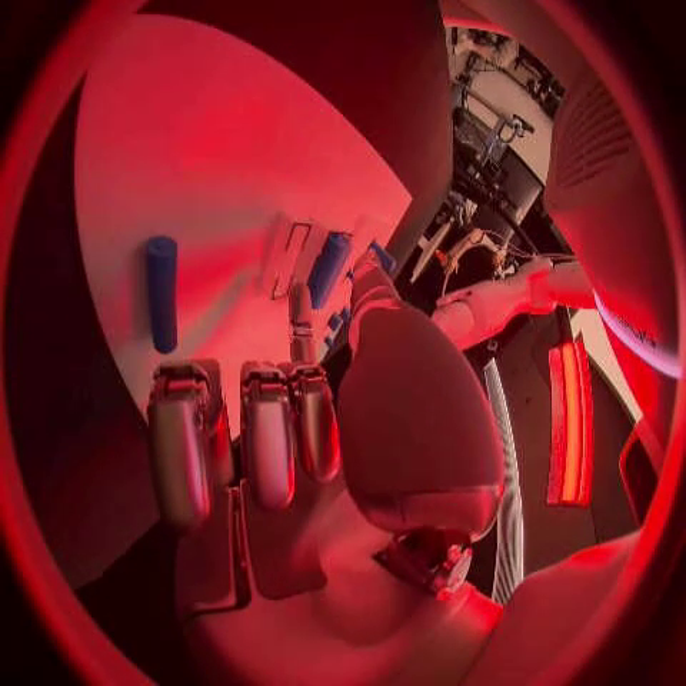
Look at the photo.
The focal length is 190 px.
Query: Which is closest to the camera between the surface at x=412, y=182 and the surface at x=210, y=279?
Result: the surface at x=210, y=279
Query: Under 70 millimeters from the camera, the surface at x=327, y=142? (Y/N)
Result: N
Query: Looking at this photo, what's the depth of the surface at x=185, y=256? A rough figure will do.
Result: 77 millimeters
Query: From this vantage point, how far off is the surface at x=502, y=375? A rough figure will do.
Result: 2136 millimeters
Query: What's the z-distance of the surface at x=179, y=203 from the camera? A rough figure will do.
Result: 60 millimeters
